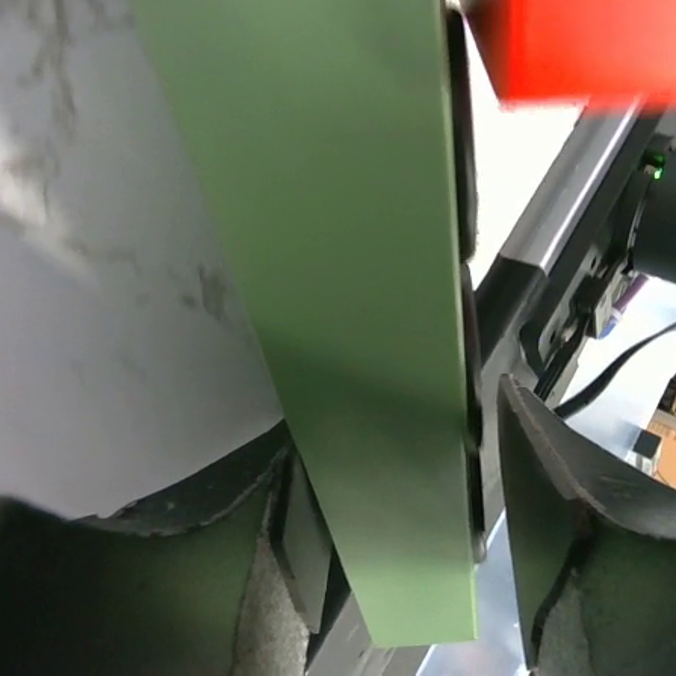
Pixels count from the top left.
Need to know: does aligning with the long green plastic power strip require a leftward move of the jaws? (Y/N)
Y.
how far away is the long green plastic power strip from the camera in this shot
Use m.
0.059 meters.
